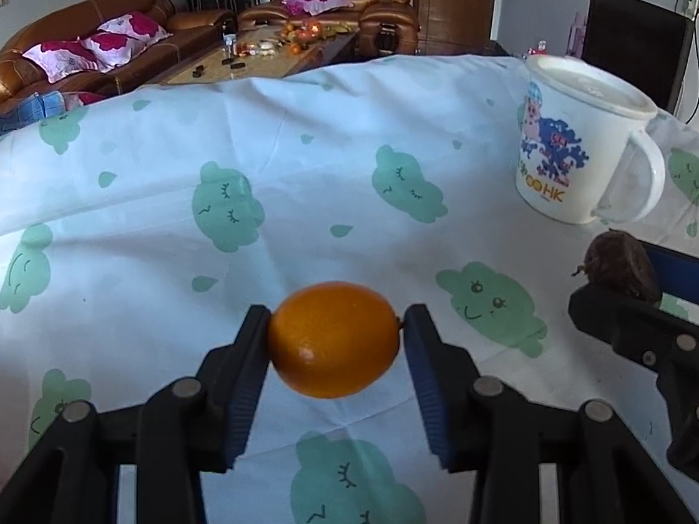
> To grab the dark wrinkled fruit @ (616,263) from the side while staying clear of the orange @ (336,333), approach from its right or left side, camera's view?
right
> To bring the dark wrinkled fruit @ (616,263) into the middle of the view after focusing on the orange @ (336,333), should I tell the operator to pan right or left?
right
